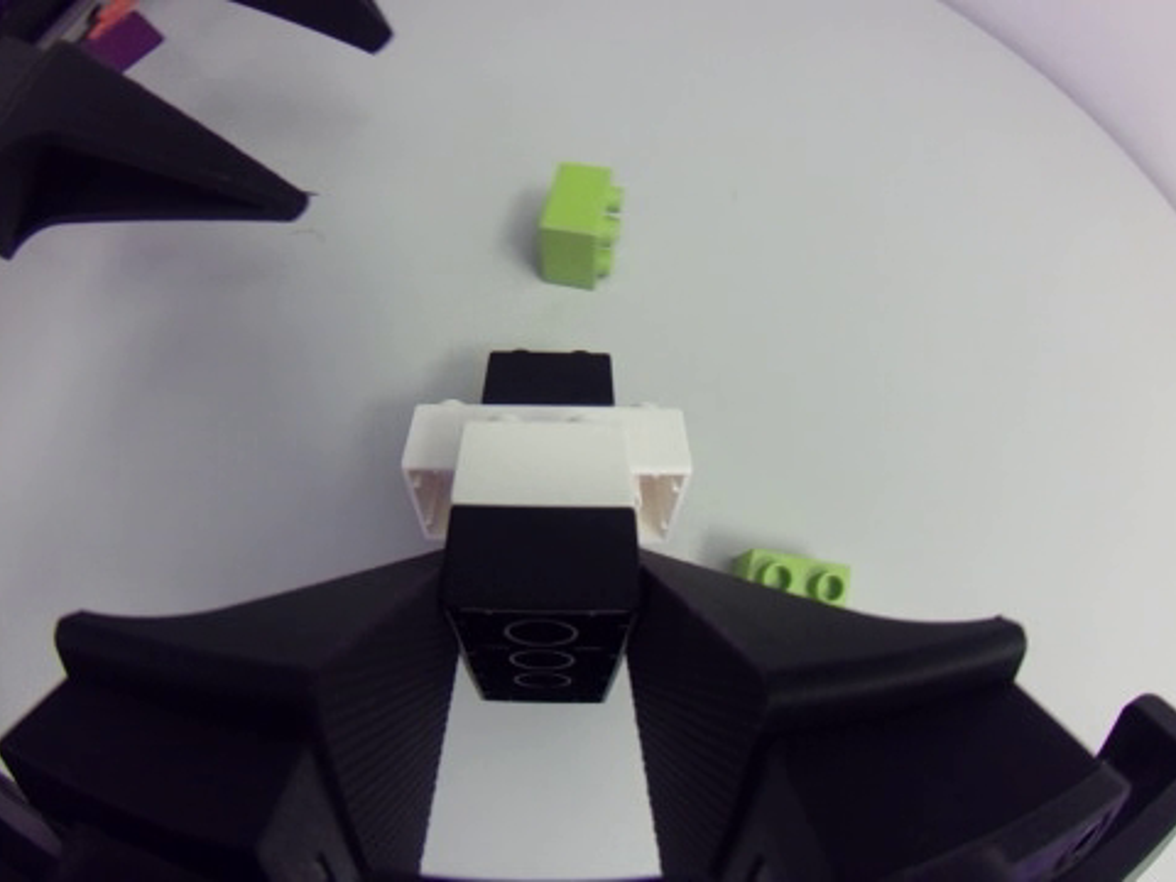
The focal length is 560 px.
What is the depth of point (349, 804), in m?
0.04
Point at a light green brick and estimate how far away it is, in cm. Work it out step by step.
Location: (579, 224)
Edges: (540, 219), (617, 232)
Apparent size = sqrt((617 - 540)^2 + (232 - 219)^2) = 78 px
Real size: about 2.5 cm
Depth = focal length * real size / apparent size = 560 * 2.5 / 78 = 17.9 cm
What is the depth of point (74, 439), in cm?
18.4
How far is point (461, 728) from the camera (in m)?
0.14
